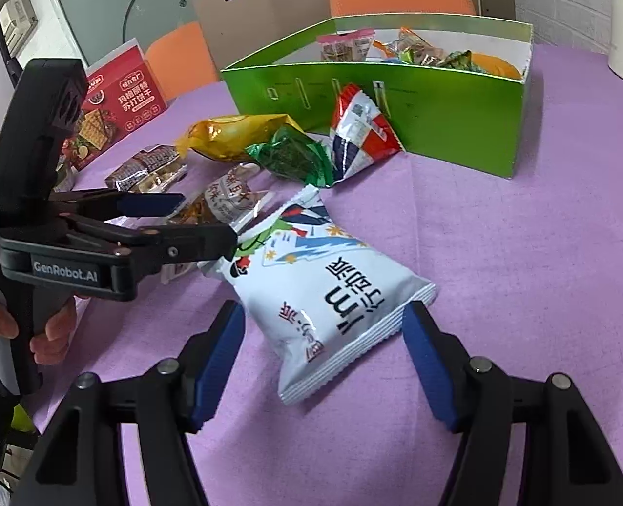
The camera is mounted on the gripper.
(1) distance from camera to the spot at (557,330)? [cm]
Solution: Roughly 10.0 cm
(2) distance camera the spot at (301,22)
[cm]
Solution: Roughly 63.3 cm
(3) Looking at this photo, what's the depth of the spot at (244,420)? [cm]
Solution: Roughly 12.0 cm
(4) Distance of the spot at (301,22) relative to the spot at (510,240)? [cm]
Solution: Roughly 80.2 cm
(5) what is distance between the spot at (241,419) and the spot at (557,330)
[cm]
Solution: Roughly 15.0 cm
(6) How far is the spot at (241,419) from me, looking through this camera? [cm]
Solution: Roughly 12.1 cm
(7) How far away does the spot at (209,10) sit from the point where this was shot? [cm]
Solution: Roughly 61.2 cm
